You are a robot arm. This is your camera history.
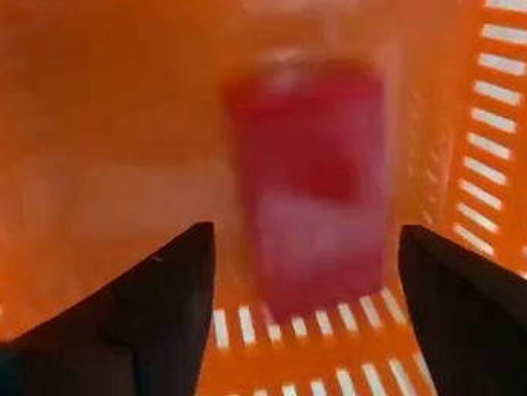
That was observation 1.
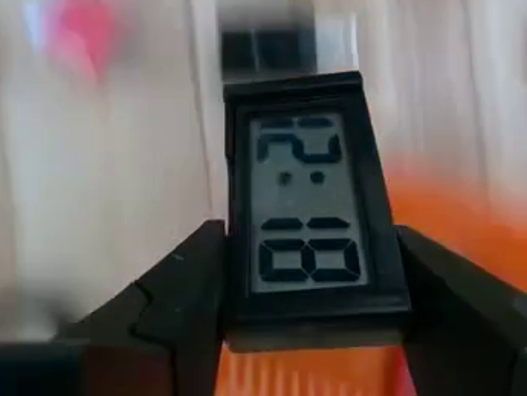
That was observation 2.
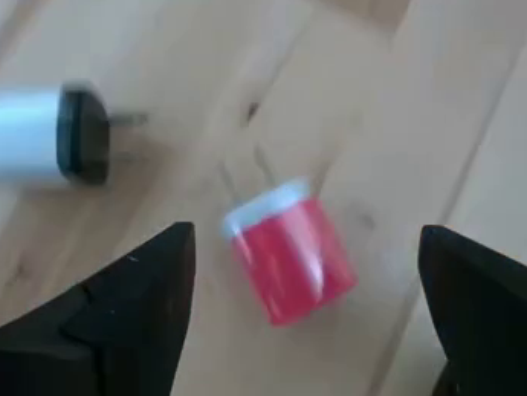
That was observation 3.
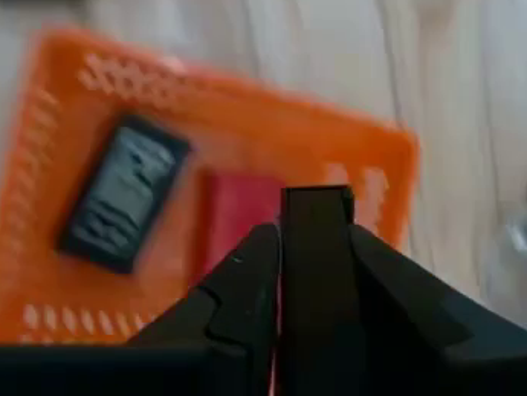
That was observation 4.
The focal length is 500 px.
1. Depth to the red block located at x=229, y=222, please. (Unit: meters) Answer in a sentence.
The scene depth at the red block located at x=229, y=222 is 0.216 m.
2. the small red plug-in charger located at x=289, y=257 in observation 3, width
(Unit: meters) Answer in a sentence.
The physical width of the small red plug-in charger located at x=289, y=257 in observation 3 comes out to 0.027 m.
